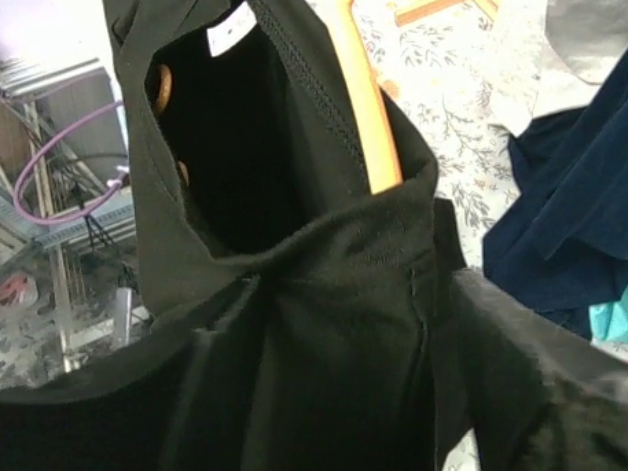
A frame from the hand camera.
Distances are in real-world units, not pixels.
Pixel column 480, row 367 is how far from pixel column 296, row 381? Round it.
Best guess: 2in.
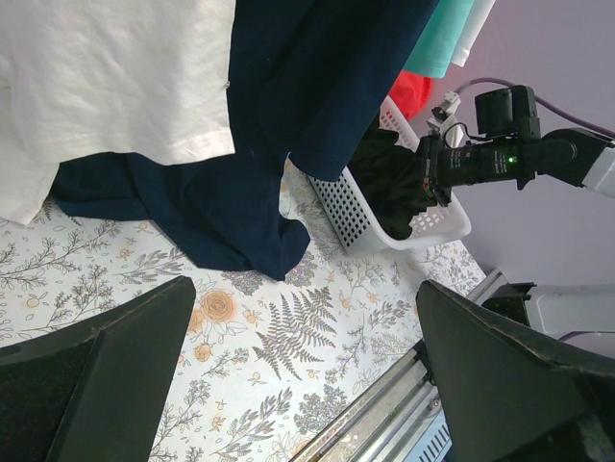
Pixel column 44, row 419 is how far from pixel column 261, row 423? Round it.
Best guess: 14in.
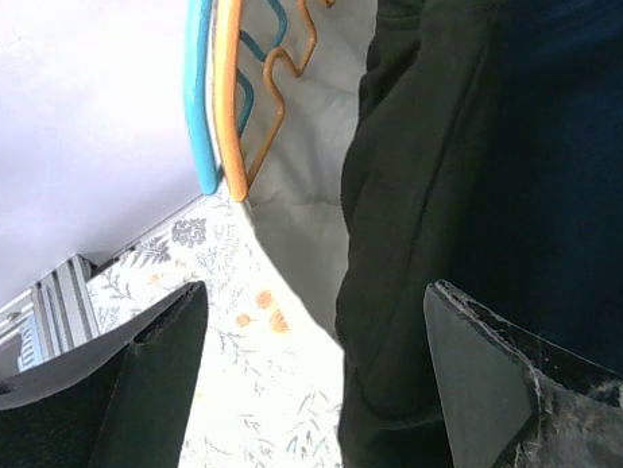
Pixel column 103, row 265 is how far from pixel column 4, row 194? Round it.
Best guess: 7in.
